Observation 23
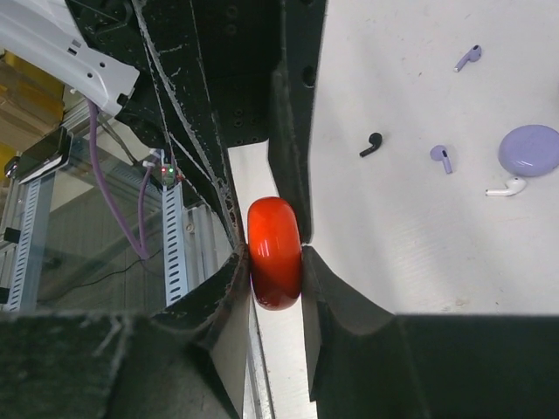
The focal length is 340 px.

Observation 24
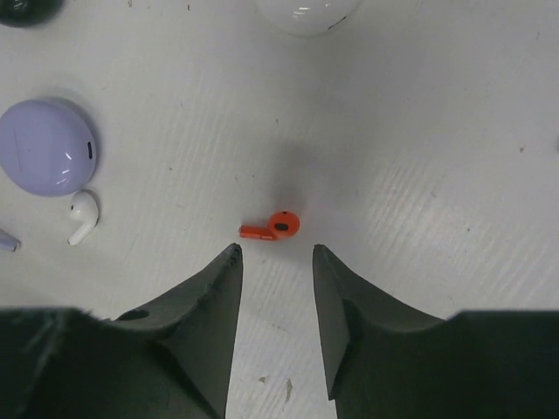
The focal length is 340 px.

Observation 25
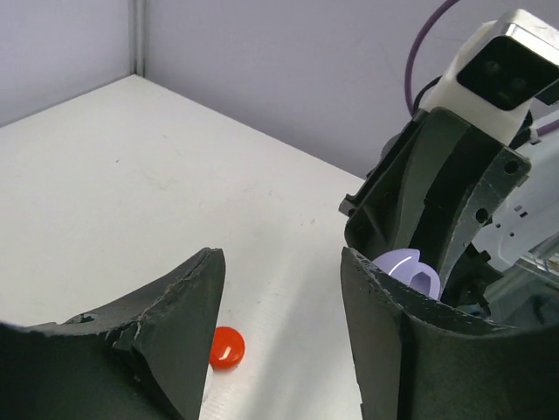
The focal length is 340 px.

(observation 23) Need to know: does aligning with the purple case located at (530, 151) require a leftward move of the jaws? Nope.
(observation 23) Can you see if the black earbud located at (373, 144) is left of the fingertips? Nope.
